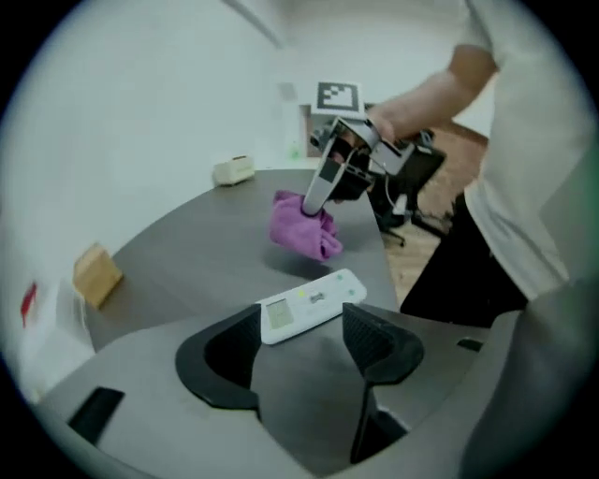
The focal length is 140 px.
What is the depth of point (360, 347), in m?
0.065
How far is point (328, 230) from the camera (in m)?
0.205
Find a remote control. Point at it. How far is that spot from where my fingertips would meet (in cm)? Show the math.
Where the fingertips would meet: at (311, 301), depth ≈ 11.0 cm
Remote control: at (309, 308), depth ≈ 14.6 cm
Ahead = object depth - fingertip depth = 14.6 - 11.0 = 3.6 cm
Right of the fingertips ≈ 0.1 cm
Down from the fingertips ≈ 2.6 cm
Distance = √(ahead² + right² + down²) = √(3.6² + 0.1² + 2.6²) = 4.4 cm
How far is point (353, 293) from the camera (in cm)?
15.6
